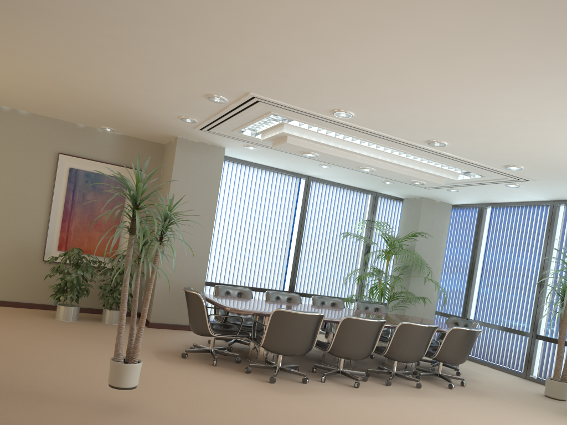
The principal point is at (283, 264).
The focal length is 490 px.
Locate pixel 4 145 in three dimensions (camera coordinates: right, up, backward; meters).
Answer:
(-4.26, 1.81, -7.44)

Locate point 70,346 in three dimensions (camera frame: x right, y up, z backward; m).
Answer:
(-2.50, -0.97, -5.74)

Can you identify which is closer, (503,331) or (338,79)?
(338,79)

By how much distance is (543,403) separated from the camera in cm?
656

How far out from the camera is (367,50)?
365 centimetres

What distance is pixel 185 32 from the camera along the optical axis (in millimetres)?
3824

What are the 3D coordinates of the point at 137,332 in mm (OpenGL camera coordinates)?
(-1173, -550, -3925)

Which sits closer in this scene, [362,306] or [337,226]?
[362,306]

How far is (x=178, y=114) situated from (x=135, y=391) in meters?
3.63

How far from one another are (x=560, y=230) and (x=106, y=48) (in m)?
7.41

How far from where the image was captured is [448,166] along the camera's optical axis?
7100 millimetres

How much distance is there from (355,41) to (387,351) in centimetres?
392

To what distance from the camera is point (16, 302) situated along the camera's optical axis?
25.1 feet

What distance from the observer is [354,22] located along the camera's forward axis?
3267mm

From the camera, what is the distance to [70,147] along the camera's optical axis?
784 centimetres

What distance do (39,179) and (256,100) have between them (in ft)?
14.3

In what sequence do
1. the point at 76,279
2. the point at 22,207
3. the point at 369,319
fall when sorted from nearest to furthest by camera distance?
the point at 369,319, the point at 76,279, the point at 22,207

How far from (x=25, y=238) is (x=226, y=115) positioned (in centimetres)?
401

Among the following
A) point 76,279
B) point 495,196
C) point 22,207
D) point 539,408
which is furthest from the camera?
point 495,196

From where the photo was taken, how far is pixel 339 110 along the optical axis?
5.13 metres

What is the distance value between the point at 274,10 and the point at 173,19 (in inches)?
33.5

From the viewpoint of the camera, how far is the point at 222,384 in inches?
201
